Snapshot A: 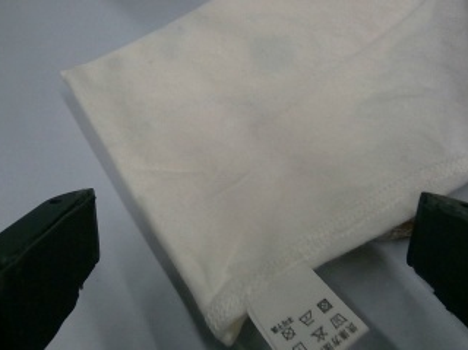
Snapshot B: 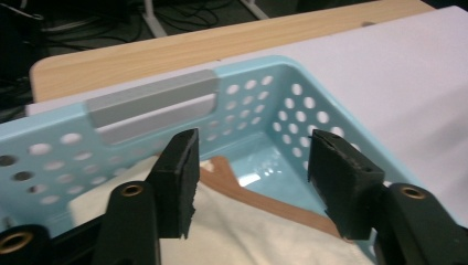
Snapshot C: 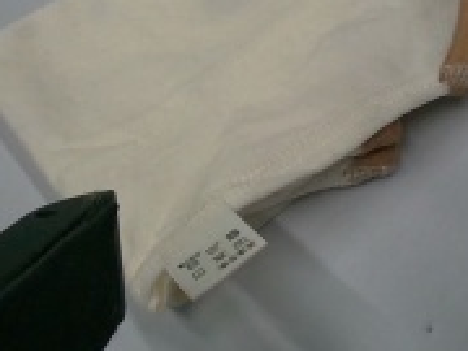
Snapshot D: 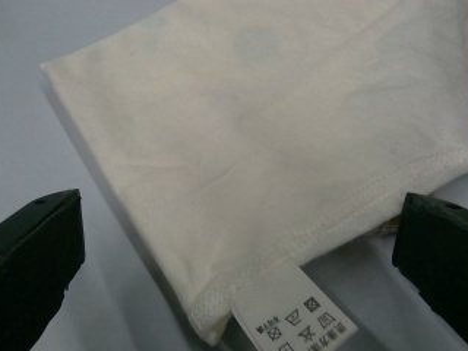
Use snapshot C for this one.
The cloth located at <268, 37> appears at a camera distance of 7.4 inches.
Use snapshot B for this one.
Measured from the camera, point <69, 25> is 52.6 inches away.
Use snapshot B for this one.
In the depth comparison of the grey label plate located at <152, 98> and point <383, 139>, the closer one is the grey label plate located at <152, 98>.
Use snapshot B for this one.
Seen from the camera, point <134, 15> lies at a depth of 58.9 inches.
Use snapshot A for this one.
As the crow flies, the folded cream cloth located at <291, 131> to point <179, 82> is 2.2 inches.
